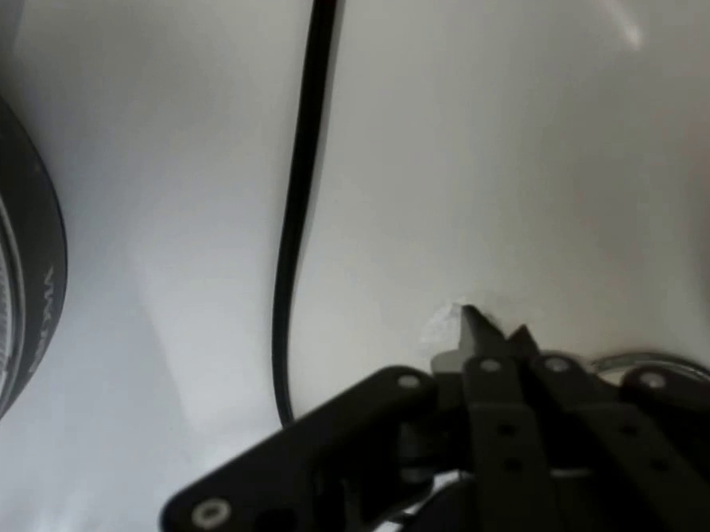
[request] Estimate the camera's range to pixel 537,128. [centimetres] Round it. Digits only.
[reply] 20
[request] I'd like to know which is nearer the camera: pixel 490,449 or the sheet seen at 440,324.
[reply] pixel 490,449
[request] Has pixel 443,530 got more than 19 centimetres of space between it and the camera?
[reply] No.
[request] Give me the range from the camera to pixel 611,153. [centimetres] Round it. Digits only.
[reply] 21
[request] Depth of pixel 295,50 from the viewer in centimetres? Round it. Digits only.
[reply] 19
